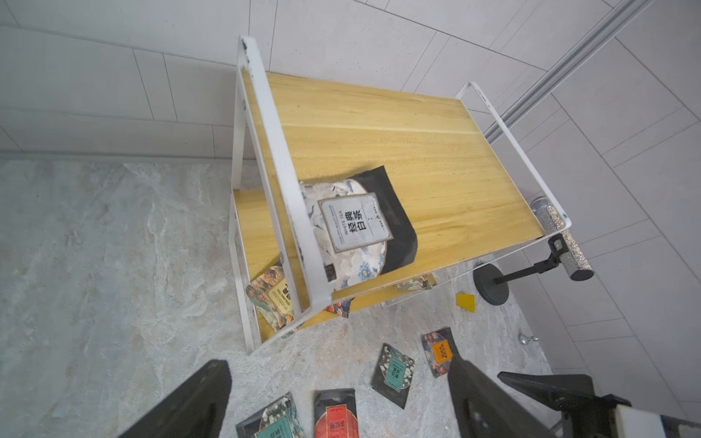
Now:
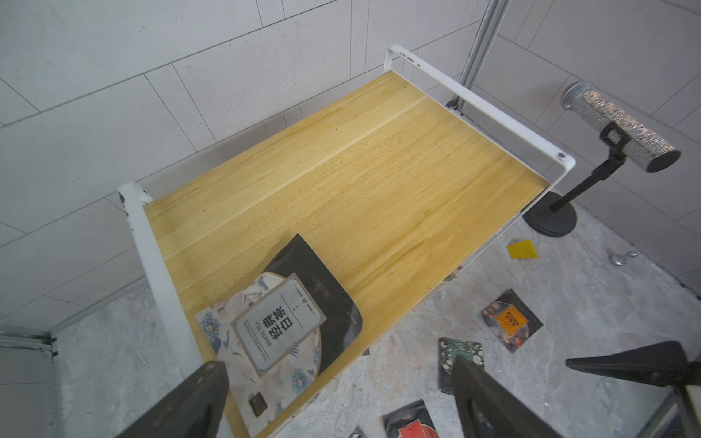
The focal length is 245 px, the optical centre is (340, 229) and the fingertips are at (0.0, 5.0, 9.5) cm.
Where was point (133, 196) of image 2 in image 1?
[255, 48]
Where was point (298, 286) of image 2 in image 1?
[375, 204]
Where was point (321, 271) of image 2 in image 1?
[395, 203]
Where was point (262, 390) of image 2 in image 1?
[335, 263]
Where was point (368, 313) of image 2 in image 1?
[419, 253]
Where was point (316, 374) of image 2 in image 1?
[378, 273]
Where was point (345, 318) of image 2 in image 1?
[408, 244]
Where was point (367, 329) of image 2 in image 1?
[419, 261]
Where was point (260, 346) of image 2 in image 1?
[339, 231]
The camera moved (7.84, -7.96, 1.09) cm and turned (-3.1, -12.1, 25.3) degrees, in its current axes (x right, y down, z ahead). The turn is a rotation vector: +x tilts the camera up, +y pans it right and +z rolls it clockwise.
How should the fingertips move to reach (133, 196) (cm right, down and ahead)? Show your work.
In image 1: (255, 48)
Lens distortion: small, but non-square pixels can throw off triangulation
Depth ~ 18.3 cm
Right of the camera = (x - centre x) * depth / focal length = (133 - 340) * 18.3 / 245 = -15.5 cm
Down from the camera = (y - centre y) * depth / focal length = (196 - 229) * 18.3 / 245 = -2.5 cm
From the fingertips = (right, down, depth) - fingertips = (-15.5, -2.5, 18.3) - (0.0, 5.0, 9.5) = (-15.5, -7.5, 8.8) cm
Between the fingers? no
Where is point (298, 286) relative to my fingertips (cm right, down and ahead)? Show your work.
In image 1: (375, 204)
Lens distortion: small
Without the rotation = (375, 204) rotated by (3.1, 12.1, -25.3) degrees = (411, 164)
Disparity in y = 164 - 286 = -122 px
Pixels from centre = 164 - 229 = -65 px
Depth = (focal length * move down - pixels from centre * move ahead) / disparity = (245 * (-7.96) - (-65) * 1.09) / (-122) = (-1950.2 - (-70.85)) / (-122) = -1879.35 / (-122) = 15.4 cm
Right of the camera ~ -2.7 cm
Down from the camera ~ 3.3 cm
From the fingertips = (right, down, depth) - fingertips = (-2.7, 3.3, 15.4) - (0.0, 5.0, 9.5) = (-2.7, -1.7, 5.9) cm
Between the fingers? no
